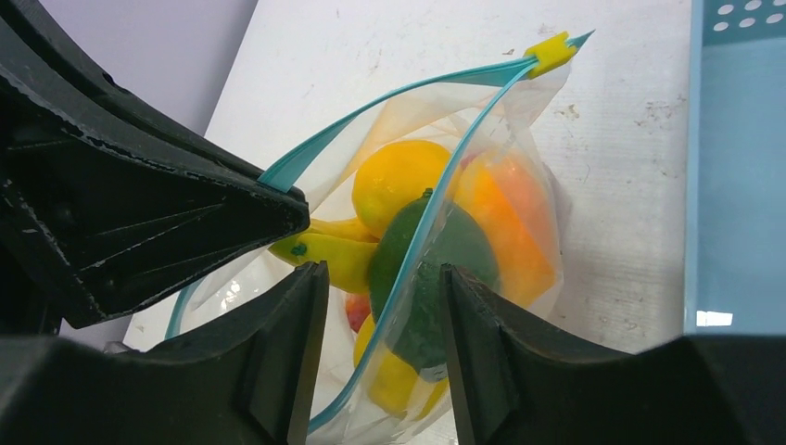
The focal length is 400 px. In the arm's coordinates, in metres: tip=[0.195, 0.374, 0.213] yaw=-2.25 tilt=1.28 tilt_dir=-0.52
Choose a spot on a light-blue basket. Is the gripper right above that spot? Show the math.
Light-blue basket: pixel (735, 187)
Where the gripper would land: (510, 327)
Gap right in the picture ≈ 0.165 m
Gap up in the picture ≈ 0.086 m
Picture right, in the arm's axes = (cos(yaw), sin(yaw)) = (cos(-2.25), sin(-2.25)) = (-0.628, -0.778)
Picture up, in the arm's axes = (-sin(yaw), cos(yaw)) = (0.778, -0.628)
Move = gap right × picture right + gap up × picture up = 0.165 × (-0.628, -0.778) + 0.086 × (0.778, -0.628) = (-0.037, -0.182) m
Target = tip + move = (0.195, 0.374) + (-0.037, -0.182) = (0.158, 0.192) m
Distance to move = √((-0.037)² + (-0.182)²) = 0.186 m
Lined up (within 0.02 m)? 0.186 ≥ 0.02, so no
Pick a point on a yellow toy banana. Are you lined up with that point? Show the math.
Yellow toy banana: pixel (348, 254)
Where the gripper would land: (510, 327)
Gap right in the picture ≈ -0.037 m
Gap up in the picture ≈ 0.020 m
Picture right, in the arm's axes = (cos(yaw), sin(yaw)) = (cos(-2.25), sin(-2.25)) = (-0.628, -0.778)
Picture up, in the arm's axes = (-sin(yaw), cos(yaw)) = (0.778, -0.628)
Move = gap right × picture right + gap up × picture up = -0.037 × (-0.628, -0.778) + 0.020 × (0.778, -0.628) = (0.039, 0.016) m
Target = tip + move = (0.195, 0.374) + (0.039, 0.016) = (0.234, 0.390) m
Distance to move = √(0.039² + 0.016²) = 0.042 m
Lined up (within 0.02 m)? 0.042 ≥ 0.02, so no
